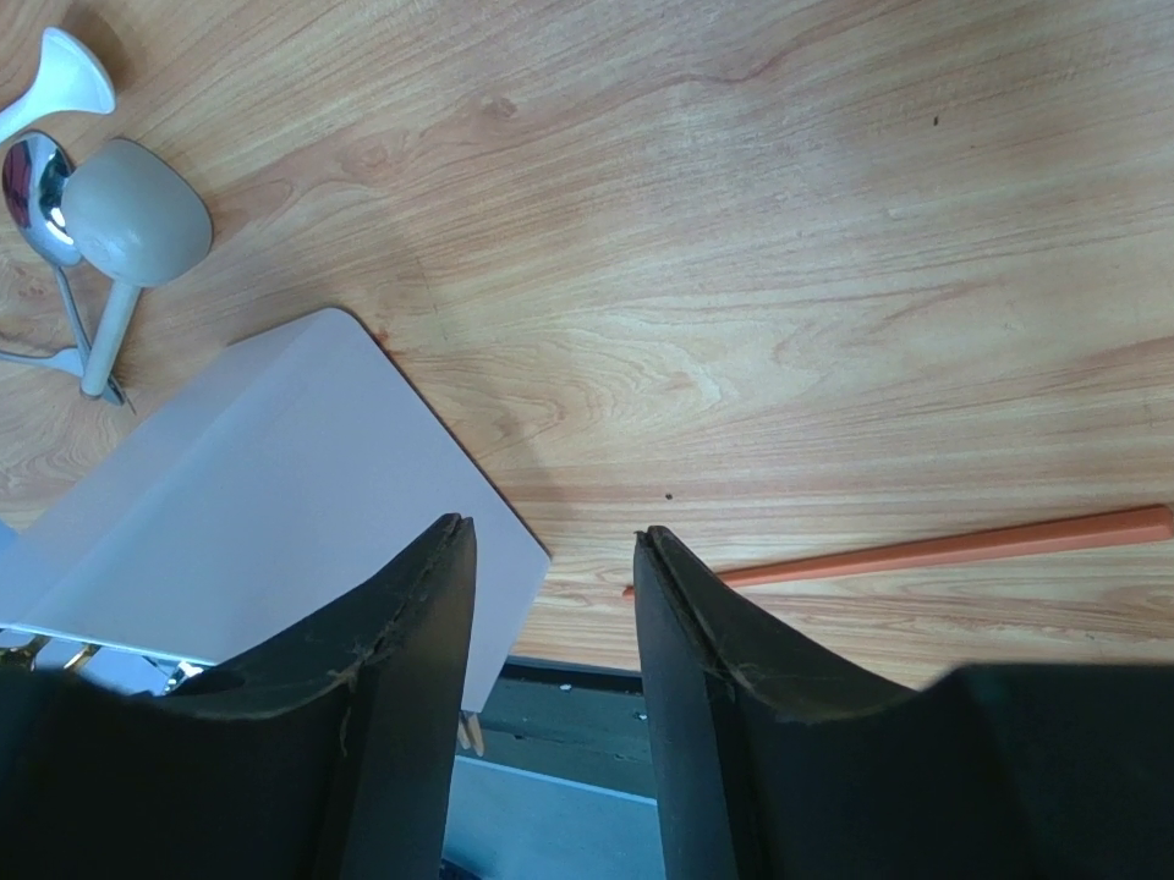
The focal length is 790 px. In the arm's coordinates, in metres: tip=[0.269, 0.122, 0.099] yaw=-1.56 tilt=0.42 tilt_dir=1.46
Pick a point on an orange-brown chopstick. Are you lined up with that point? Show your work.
Orange-brown chopstick: at (1145, 523)
Going straight down, the gripper lands at: (694, 273)
Offset right in the image ~ 0.123 m
Offset up in the image ~ -0.039 m
Image right, in the arm's axes = (cos(yaw), sin(yaw)) = (cos(-1.56), sin(-1.56)) = (0.011, -1.000)
Image up, in the arm's axes = (-sin(yaw), cos(yaw)) = (1.000, 0.011)
Move = offset right * image right + offset up * image up = 0.123 * (0.011, -1.000) + (-0.039) * (1.000, 0.011) = (-0.038, -0.123) m
New position = tip + move = (0.269, 0.122) + (-0.038, -0.123) = (0.231, -0.001) m
Distance to move = sqrt((-0.038)**2 + (-0.123)**2) = 0.129 m
Lined up (within 0.02 m)? 0.129 >= 0.02, so no
